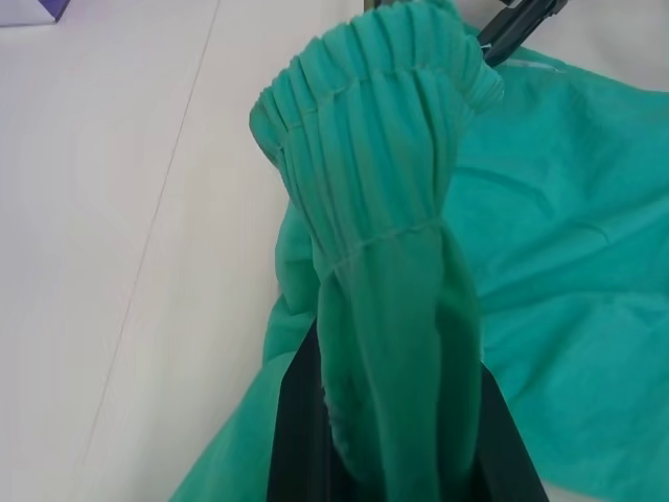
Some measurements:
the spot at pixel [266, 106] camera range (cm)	7.4
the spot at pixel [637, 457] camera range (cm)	16.9
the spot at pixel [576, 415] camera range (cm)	17.6
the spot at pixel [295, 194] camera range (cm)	6.9
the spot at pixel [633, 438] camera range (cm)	17.1
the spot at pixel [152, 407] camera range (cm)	22.6
